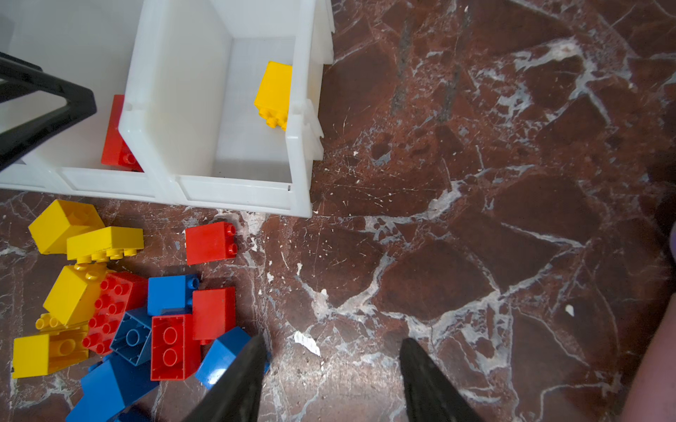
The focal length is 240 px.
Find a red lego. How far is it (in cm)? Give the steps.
Pixel: (210, 241)
Edge pixels: (186, 246), (234, 238)
Size in the image = sqrt((234 - 186)**2 + (246 - 238)**2) = 49 px
Actual size ~ 4.3 cm
Depth = focal length * actual size / size in the image = 240 * 4.3 / 49 = 21.1 cm
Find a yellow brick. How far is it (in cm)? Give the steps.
Pixel: (102, 245)
Edge pixels: (101, 229), (108, 260)
Size in the image = sqrt((108 - 101)**2 + (260 - 229)**2) = 32 px
Actual size ~ 2.7 cm
Depth = focal length * actual size / size in the image = 240 * 2.7 / 32 = 20.2 cm
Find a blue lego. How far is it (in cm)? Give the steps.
Pixel: (170, 291)
Edge pixels: (171, 276), (174, 313)
Size in the image = sqrt((174 - 171)**2 + (313 - 276)**2) = 37 px
Actual size ~ 3.1 cm
Depth = focal length * actual size / size in the image = 240 * 3.1 / 37 = 20.1 cm
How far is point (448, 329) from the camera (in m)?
0.188
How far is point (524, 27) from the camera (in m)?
0.208
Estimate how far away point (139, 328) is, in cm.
21.3
